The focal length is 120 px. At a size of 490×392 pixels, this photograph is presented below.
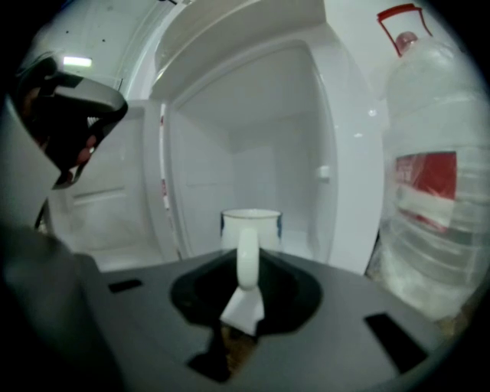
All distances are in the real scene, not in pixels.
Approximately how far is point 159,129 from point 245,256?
9.96 inches

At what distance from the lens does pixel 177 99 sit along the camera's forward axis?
15.1cm

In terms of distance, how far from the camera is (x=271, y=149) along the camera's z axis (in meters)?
0.254

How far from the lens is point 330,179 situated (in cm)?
9.1

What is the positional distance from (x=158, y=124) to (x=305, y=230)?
0.384 metres

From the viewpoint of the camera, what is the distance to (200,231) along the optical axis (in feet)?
0.744

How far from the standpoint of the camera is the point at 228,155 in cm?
30.3

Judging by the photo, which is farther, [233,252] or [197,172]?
[197,172]

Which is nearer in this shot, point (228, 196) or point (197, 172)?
point (197, 172)

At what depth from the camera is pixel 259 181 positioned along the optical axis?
28.5 cm

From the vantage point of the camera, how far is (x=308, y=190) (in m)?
0.230

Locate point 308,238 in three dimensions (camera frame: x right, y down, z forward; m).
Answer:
(0.140, 0.102, 0.234)

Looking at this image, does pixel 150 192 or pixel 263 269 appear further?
pixel 150 192

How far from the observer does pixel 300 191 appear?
0.239 m

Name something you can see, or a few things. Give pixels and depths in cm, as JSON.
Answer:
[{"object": "cup", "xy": [252, 225], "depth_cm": 11.1}]

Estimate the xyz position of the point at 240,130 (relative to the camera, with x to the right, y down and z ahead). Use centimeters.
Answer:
(-1.7, -16.8, 28.3)

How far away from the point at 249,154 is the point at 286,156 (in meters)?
0.093

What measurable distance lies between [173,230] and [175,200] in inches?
2.61
